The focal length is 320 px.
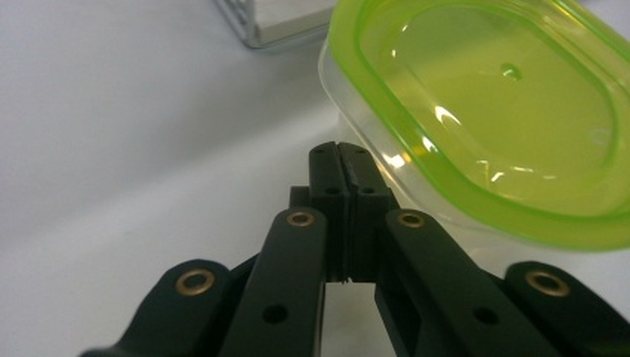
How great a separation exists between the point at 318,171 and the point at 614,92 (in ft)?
0.655

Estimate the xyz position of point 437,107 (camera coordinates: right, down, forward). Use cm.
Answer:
(6.2, -3.6, 16.3)

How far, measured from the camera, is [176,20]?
0.551ft

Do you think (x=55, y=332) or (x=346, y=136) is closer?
(x=55, y=332)

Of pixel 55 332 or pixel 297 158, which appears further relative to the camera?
pixel 297 158

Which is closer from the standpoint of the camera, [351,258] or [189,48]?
[351,258]

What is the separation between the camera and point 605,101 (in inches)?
7.17

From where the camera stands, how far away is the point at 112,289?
0.364 ft

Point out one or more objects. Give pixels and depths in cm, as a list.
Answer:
- green-lidded container (476, 118): 16.5 cm

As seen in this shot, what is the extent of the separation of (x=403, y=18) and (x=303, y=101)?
0.270 ft

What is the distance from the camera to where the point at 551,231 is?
132 millimetres

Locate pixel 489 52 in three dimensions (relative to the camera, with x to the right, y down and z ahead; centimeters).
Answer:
(10.2, -7.3, 18.7)

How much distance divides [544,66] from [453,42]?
0.057 m

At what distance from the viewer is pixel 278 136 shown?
14.5 centimetres

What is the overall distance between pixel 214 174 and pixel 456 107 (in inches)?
4.88

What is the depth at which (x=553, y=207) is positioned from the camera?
0.141m

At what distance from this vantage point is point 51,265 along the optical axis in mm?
112

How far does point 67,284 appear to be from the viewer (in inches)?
4.32
